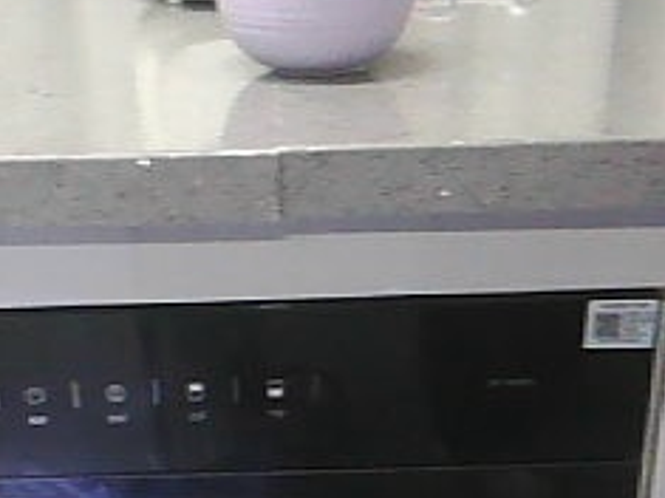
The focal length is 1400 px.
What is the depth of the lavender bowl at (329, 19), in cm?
89.0
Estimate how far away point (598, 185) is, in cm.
76.5
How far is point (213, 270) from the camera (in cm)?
79.0
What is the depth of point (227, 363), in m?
0.818
